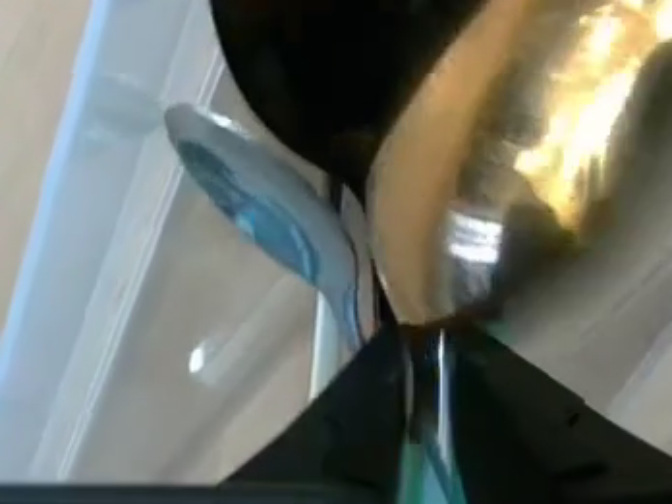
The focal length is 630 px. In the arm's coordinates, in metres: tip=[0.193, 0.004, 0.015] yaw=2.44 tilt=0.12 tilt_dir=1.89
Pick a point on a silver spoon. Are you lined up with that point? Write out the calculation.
Silver spoon: at (253, 184)
Going straight down, the gripper lands at: (414, 314)
Offset right in the picture ≈ -0.028 m
Offset up in the picture ≈ 0.024 m
Picture right, in the arm's axes = (cos(yaw), sin(yaw)) = (cos(2.44), sin(2.44)) = (-0.764, 0.645)
Picture up, in the arm's axes = (-sin(yaw), cos(yaw)) = (-0.645, -0.764)
Move = offset right × picture right + offset up × picture up = -0.028 × (-0.764, 0.645) + 0.024 × (-0.645, -0.764) = (0.006, -0.036) m
Target = tip + move = (0.193, 0.004) + (0.006, -0.036) = (0.199, -0.032) m
Distance to move = √(0.006² + (-0.036)²) = 0.036 m
Lined up (within 0.02 m)? 0.036 ≥ 0.02, so no
